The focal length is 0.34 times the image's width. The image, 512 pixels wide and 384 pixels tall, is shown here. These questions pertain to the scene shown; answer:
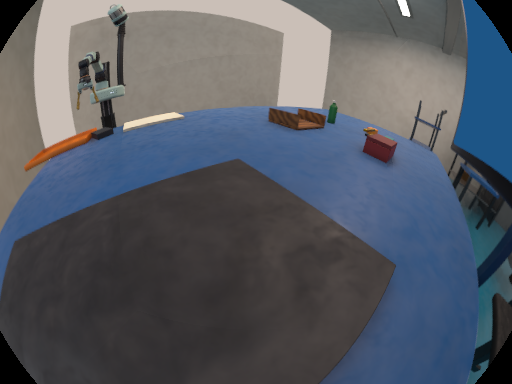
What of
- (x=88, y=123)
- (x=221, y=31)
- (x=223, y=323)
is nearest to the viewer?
(x=223, y=323)

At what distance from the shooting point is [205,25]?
13.684 feet

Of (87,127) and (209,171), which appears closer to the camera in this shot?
(209,171)

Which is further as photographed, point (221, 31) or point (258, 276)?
point (221, 31)

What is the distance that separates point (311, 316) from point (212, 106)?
736.7 centimetres

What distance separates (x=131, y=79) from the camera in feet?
12.63

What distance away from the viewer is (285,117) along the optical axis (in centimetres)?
69.1

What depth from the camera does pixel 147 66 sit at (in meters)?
3.95

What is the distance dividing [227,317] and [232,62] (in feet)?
25.62

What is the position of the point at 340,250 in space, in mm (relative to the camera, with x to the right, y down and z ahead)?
(91, 63, 167)

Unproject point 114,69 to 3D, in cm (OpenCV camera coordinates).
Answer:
(-447.9, -387.7, 326.3)

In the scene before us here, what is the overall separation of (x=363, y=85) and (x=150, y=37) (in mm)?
7535

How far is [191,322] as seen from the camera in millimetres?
100

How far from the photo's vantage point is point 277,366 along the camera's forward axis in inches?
3.01

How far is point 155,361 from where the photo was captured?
0.218 ft

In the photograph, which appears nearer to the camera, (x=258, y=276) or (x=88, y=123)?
(x=258, y=276)

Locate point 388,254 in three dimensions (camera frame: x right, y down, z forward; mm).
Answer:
(183, 86, 183)

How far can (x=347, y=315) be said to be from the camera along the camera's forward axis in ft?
0.35

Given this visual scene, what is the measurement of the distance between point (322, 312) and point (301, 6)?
21.626 feet

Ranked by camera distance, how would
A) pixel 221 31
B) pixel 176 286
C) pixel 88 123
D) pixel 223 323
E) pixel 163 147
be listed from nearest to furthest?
pixel 223 323
pixel 176 286
pixel 163 147
pixel 88 123
pixel 221 31

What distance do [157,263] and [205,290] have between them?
0.06m

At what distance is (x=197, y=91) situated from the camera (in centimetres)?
560.2

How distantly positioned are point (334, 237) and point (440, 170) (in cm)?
104.9
